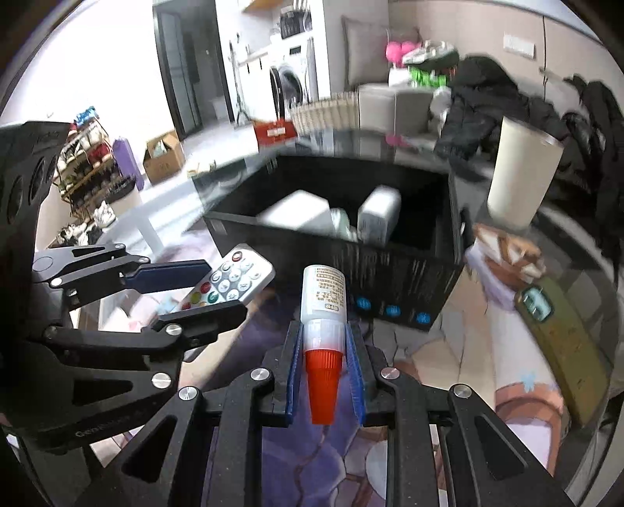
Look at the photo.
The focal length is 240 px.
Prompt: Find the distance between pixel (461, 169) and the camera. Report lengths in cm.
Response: 35.8 centimeters.

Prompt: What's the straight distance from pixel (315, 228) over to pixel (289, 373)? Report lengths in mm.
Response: 135 millimeters.

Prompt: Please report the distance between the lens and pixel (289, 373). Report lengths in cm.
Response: 8.2 centimeters.

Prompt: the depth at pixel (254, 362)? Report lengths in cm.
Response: 15.7 centimeters.

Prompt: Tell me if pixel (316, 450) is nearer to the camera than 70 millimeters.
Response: No.

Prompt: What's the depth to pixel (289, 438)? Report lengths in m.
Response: 0.119 meters.

